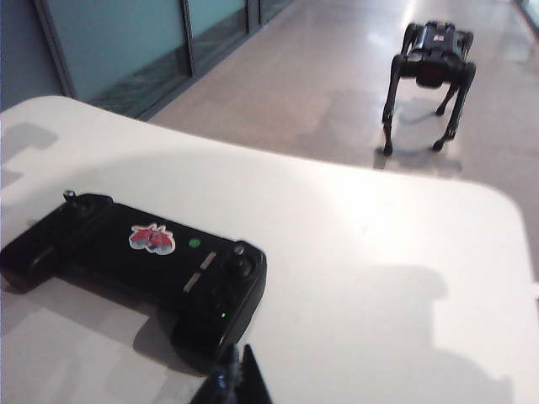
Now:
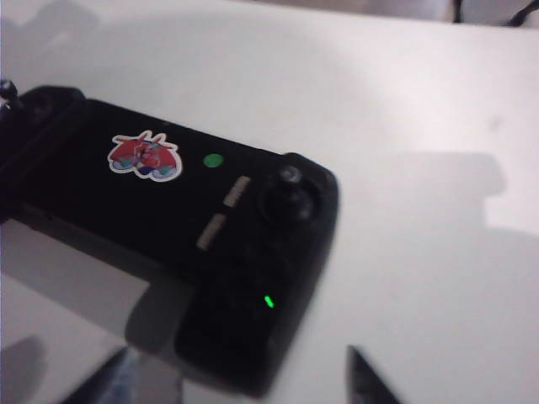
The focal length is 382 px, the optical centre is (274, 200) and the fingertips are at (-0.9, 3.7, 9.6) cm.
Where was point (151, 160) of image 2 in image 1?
[156, 241]
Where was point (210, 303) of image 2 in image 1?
[191, 316]
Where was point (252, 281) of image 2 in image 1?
[215, 305]
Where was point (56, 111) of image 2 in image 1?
[97, 209]
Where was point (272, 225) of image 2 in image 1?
[228, 279]
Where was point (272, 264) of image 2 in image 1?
[226, 298]
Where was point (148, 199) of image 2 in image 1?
[154, 264]
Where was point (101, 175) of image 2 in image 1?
[124, 249]
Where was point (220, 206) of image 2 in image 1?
[198, 269]
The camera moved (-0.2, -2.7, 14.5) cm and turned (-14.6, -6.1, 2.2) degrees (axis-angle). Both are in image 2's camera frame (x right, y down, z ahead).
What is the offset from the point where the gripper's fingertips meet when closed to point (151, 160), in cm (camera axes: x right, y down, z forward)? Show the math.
In image 1: (156, 241)
Lens distortion: small
With the camera's turn undone = (156, 241) rotated by (14.6, 6.1, -2.2) degrees = (199, 147)
Shift in x = 199 − 151 = 48 px
Pixels from centre = 199 − 274 = -75 px
Depth = (focal length × move right − pixels from centre × move ahead) / shift = (382 × (-0.2) − (-75) × 14.5) / 48 = (-76.4 − (-1087.5)) / 48 = 1011.1 / 48 = 21.1 cm
Right of the camera = (x − centre x) × depth / focal length = (151 − 274) × 21.1 / 382 = -6.8 cm
Down from the camera = (y − centre y) × depth / focal length = (160 − 200) × 21.1 / 382 = -2.2 cm
Offset = (right, down, depth) − fingertips = (-6.8, -2.2, 21.1) − (-0.9, 3.7, 9.6) = (-5.9, -5.9, 11.5) cm
Is that point where the fingertips would close? no
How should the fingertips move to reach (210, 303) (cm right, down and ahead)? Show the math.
In image 1: (191, 316)
Lens distortion: small
With the camera's turn undone = (191, 316) rotated by (14.6, 6.1, -2.2) degrees = (238, 216)
Shift in y = 216 − 303 = -87 px
Pixels from centre = 216 − 200 = 16 px
Depth = (focal length × move down − pixels from centre × move ahead) / shift = (382 × (-2.7) − 16 × 14.5) / (-87) = (-1031.4 − 232) / (-87) = -1263.4 / (-87) = 14.5 cm
Right of the camera = (x − centre x) × depth / focal length = (210 − 274) × 14.5 / 382 = -2.4 cm
Down from the camera = (y − centre y) × depth / focal length = (303 − 200) × 14.5 / 382 = 3.9 cm
Offset = (right, down, depth) − fingertips = (-2.4, 3.9, 14.5) − (-0.9, 3.7, 9.6) = (-1.5, 0.2, 4.9) cm
Is that point where the fingertips would close? no
